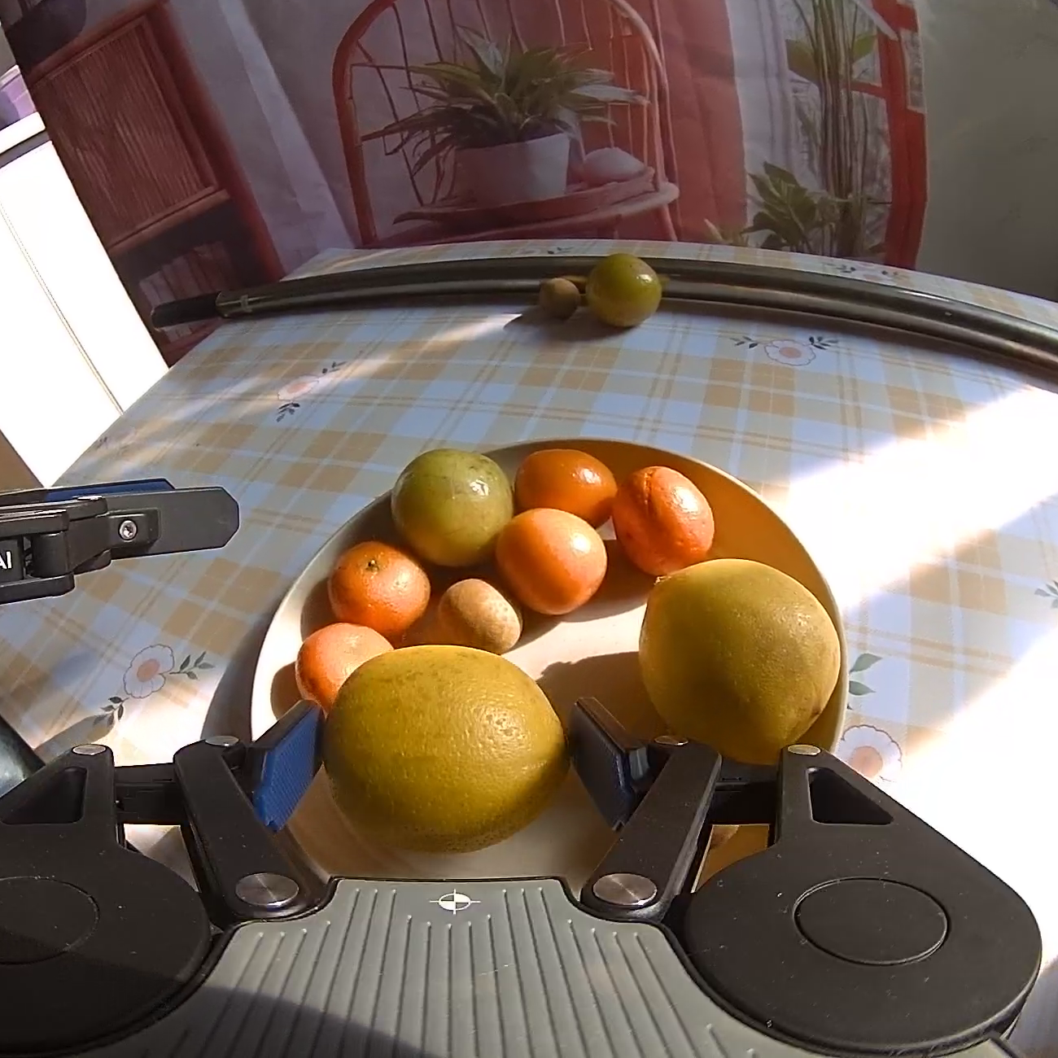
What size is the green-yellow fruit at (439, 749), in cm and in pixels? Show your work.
Physical size ≈ 5.0 cm
Edges: (322, 749), (566, 749)
Size in pixels = 566 - 322 = 244 px
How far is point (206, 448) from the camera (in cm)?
38.3
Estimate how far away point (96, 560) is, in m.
0.144
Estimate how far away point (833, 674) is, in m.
0.138
